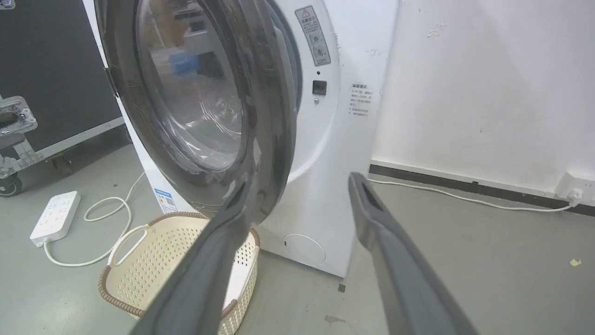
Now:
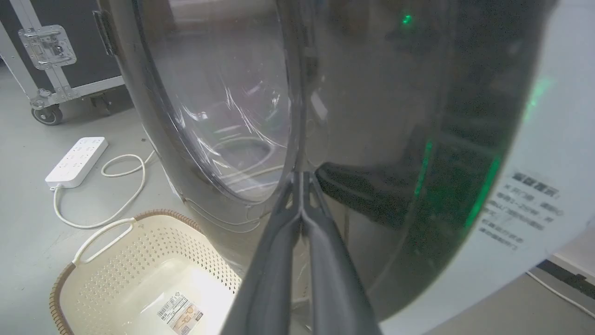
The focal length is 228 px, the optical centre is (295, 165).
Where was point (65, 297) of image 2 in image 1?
[111, 289]
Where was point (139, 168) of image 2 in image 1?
[122, 206]
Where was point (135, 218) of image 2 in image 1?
[148, 224]
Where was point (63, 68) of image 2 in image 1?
[25, 134]
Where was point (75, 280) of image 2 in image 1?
[113, 277]
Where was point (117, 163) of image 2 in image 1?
[97, 208]
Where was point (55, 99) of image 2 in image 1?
[20, 165]
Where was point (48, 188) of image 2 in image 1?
[34, 245]
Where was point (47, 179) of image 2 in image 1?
[32, 237]
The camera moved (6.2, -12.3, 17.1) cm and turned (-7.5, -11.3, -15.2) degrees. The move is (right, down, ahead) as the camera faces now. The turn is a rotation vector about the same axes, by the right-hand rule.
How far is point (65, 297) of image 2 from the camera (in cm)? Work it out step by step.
Match in image 1: (111, 289)
Lens distortion: too large to triangulate
Depth ≈ 34.7 cm
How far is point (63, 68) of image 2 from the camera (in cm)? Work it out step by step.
Match in image 1: (25, 134)
Lens distortion: too large to triangulate
Depth ≈ 76.4 cm
